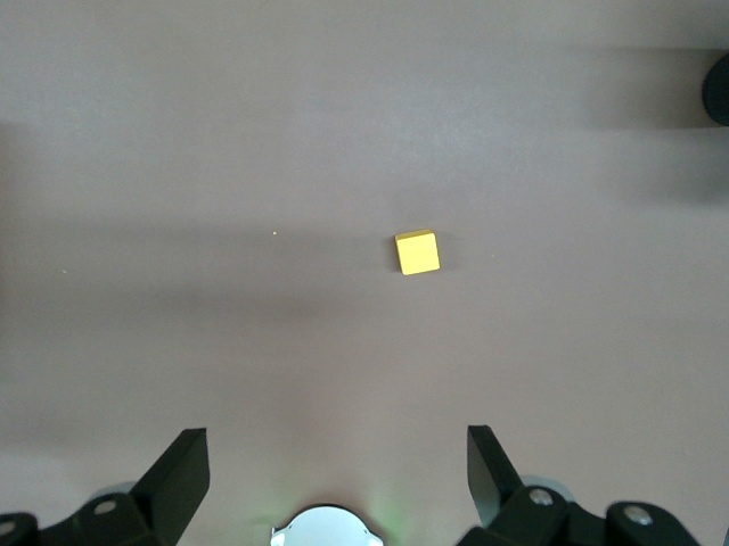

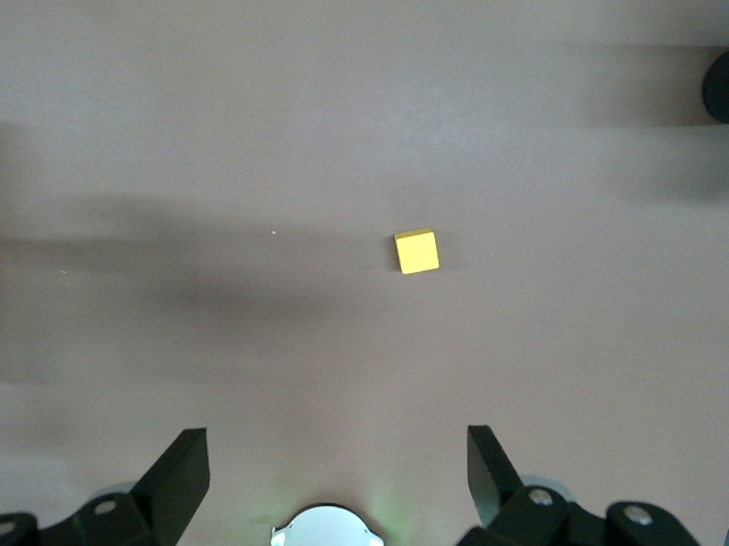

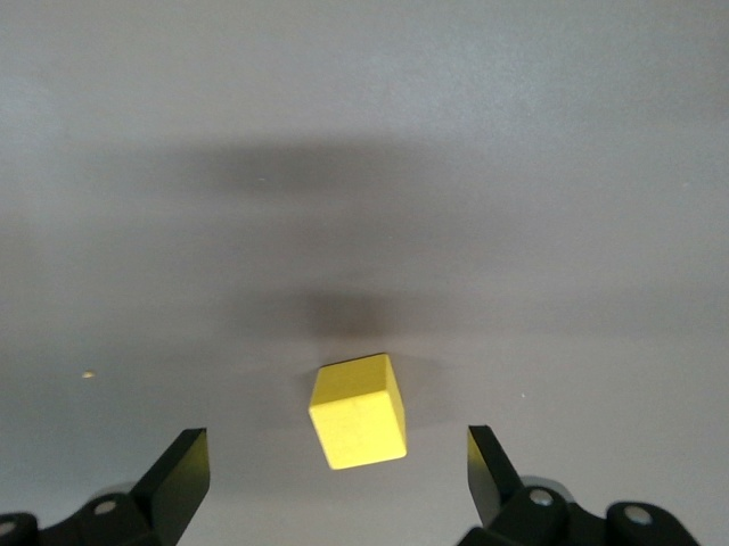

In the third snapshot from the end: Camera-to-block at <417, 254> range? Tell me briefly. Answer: Depth: 578 mm.
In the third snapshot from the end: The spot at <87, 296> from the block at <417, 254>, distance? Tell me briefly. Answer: Roughly 489 mm in a straight line.
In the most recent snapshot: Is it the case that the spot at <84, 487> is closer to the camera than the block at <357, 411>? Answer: no
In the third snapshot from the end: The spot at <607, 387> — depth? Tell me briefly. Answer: Roughly 675 mm from the viewpoint.
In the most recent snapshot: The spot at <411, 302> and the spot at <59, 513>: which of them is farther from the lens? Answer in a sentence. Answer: The more distant is the spot at <59, 513>.
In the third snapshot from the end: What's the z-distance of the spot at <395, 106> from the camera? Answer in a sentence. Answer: The spot at <395, 106> sits about 583 mm away.
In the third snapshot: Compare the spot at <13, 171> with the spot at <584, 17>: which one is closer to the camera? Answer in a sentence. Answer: The spot at <584, 17> is closer to the camera.
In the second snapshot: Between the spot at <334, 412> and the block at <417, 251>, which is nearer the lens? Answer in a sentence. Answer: It looks like the block at <417, 251> is nearer.
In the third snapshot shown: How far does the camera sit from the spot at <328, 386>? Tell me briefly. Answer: Estimated at 280 mm.
